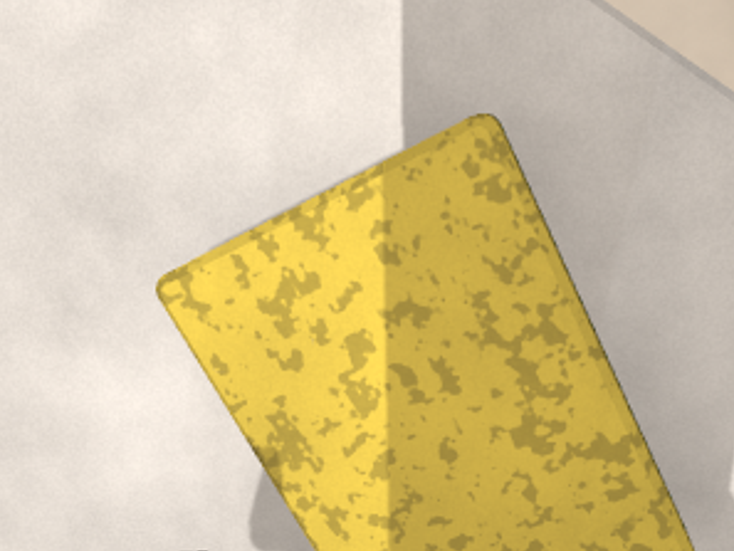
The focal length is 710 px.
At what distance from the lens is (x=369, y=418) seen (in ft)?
0.465

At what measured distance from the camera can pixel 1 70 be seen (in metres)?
0.171

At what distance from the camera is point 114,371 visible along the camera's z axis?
0.183m

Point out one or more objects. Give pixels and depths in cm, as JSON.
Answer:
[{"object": "sponge", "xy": [443, 418], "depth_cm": 13.8}]

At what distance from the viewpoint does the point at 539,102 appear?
5.84 inches

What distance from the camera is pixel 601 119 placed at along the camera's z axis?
14.7 centimetres

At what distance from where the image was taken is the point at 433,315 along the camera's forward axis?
13.4cm

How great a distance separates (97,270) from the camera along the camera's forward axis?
17.8 centimetres

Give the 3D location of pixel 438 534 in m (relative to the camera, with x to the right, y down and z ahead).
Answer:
(0.016, 0.055, 0.145)

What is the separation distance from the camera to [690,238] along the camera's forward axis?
0.485 feet
